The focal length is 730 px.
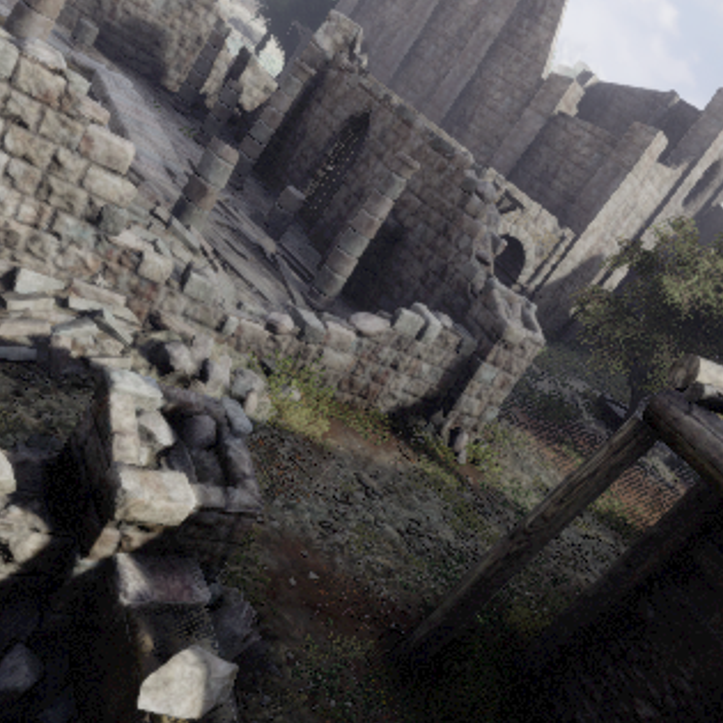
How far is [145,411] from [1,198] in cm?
574

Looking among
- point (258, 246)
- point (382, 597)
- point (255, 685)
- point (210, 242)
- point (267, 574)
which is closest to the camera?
point (255, 685)

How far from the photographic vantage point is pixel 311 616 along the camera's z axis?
9.33 m

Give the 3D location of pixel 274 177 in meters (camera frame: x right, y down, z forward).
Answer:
(-2.72, -6.18, 26.43)

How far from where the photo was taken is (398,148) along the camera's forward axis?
841 inches

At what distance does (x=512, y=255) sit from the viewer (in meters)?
31.6

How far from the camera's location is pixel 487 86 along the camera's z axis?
116ft

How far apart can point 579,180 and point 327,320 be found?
21118 mm

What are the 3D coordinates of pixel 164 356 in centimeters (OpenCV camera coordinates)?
(-295, -3, 1219)

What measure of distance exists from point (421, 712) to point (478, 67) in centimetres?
3288

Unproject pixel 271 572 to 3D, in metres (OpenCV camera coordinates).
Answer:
(-1.10, 2.76, 9.70)

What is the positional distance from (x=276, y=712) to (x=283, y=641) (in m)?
1.03

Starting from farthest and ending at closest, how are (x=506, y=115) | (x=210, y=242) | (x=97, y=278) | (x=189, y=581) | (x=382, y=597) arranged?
(x=506, y=115) → (x=210, y=242) → (x=97, y=278) → (x=382, y=597) → (x=189, y=581)

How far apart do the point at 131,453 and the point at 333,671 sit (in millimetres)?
3908

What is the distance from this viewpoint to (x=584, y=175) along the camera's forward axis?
104 ft

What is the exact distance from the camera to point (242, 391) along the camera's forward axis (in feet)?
41.9

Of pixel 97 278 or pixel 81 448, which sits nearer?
pixel 81 448

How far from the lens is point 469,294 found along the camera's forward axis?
17273 mm

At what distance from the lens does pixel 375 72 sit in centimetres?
3951

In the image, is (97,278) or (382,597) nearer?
(382,597)

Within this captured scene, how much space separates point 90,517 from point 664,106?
132 ft

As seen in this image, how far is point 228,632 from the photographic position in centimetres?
787

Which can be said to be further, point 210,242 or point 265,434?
point 210,242
